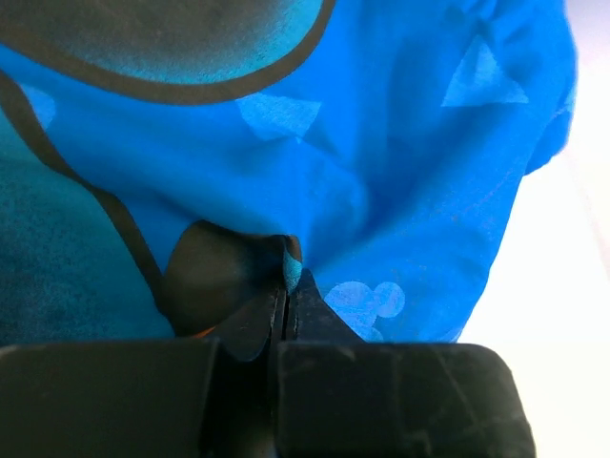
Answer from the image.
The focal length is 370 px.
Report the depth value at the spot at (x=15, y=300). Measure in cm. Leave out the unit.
10.3
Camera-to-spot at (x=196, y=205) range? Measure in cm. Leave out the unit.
11.8
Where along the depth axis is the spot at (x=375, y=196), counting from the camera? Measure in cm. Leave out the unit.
14.9
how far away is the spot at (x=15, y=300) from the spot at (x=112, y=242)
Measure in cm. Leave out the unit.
2.9
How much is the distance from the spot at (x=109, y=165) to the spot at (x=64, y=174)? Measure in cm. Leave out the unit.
1.3
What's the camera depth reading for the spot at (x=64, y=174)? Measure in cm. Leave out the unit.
10.7
